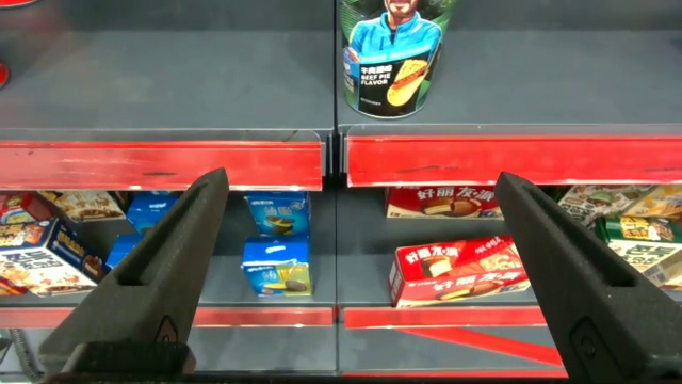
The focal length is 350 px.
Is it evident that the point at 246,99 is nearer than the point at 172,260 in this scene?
No

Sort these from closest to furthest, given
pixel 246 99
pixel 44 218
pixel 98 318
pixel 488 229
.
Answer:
pixel 98 318
pixel 246 99
pixel 44 218
pixel 488 229

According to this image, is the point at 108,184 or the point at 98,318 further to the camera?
the point at 108,184

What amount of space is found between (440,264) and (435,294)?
0.055 meters

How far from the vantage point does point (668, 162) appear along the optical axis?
255mm

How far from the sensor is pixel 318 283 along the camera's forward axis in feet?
1.821

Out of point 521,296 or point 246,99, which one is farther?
point 521,296

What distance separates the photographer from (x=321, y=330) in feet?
2.044

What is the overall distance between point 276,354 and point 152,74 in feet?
1.798

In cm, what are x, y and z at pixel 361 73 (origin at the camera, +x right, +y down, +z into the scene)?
(1.4, -7.7, 22.7)

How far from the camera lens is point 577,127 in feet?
0.821

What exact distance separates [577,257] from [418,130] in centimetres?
17.7

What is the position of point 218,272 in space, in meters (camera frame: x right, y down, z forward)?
(-0.194, 0.131, 0.556)

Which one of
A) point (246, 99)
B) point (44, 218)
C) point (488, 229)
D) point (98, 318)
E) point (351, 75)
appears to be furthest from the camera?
point (488, 229)

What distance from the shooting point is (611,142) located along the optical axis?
24.5cm

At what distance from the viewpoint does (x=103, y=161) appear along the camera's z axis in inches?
10.32

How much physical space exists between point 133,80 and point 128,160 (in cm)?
8.3

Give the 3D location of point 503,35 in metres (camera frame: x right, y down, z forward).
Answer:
(0.151, -0.143, 0.318)

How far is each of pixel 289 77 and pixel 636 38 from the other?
12.41 inches

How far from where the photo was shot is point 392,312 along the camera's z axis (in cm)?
53.4

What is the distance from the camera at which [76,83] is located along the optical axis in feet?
0.974

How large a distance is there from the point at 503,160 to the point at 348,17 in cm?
14.8

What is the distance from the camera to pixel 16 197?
0.472m
